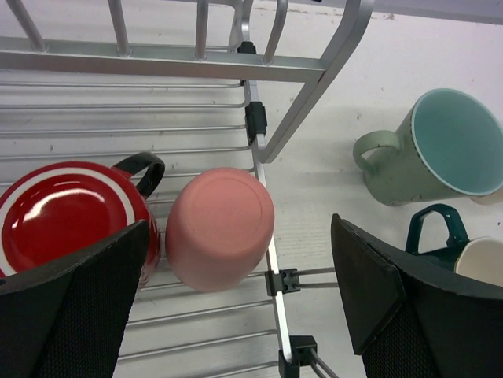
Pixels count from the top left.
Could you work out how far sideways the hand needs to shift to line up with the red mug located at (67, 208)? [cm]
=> left: 9 centimetres
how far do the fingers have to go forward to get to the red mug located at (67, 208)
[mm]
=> 23 millimetres
